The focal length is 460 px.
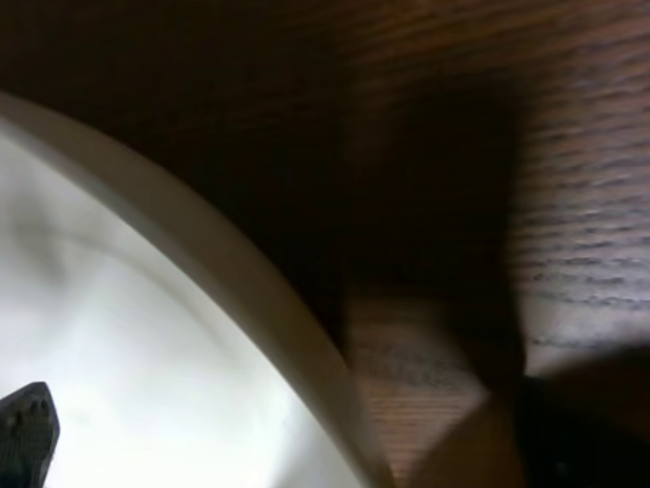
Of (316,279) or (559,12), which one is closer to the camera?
(559,12)

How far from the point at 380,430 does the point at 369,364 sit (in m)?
0.019

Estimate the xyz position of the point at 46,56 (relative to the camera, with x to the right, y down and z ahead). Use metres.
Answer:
(-0.061, -0.041, 0.094)

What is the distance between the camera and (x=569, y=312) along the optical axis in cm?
9.5

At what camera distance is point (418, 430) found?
0.112 meters

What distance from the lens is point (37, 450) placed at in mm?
86

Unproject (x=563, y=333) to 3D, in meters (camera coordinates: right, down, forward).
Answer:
(0.047, 0.018, 0.097)

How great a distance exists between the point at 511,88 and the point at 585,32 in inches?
0.51

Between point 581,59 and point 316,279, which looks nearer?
point 581,59

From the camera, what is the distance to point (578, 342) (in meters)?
0.097

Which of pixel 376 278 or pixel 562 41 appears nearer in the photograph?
pixel 562 41

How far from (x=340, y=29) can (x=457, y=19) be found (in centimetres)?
2.0

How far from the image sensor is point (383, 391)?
4.32 inches

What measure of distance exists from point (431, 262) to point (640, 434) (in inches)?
2.20

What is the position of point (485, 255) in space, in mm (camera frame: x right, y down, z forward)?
(31, 2, 94)

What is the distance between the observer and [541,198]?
0.088 m

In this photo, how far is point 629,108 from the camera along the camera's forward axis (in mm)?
81

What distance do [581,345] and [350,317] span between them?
0.046m

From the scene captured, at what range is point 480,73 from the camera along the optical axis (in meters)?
0.082

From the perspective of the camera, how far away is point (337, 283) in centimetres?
10.2
